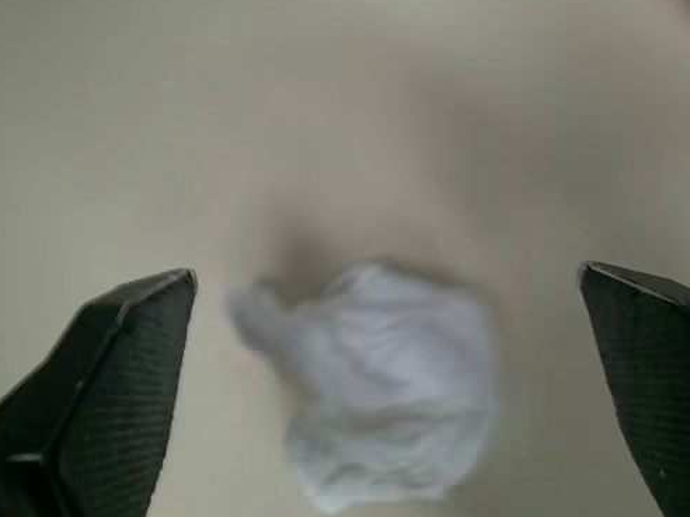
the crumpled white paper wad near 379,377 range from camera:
124mm
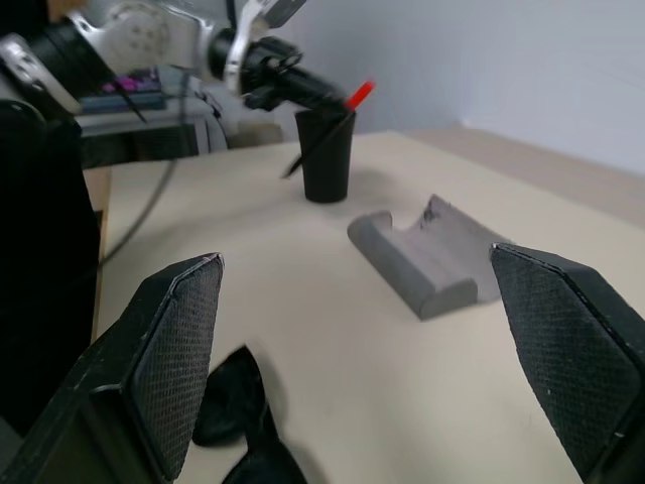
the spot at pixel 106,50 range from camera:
347mm
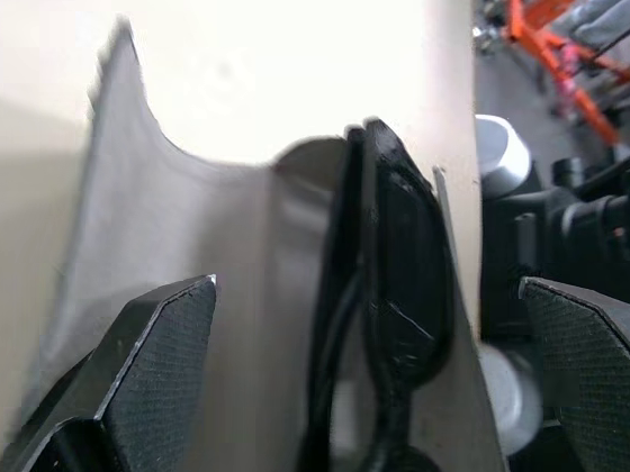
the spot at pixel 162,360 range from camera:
73mm
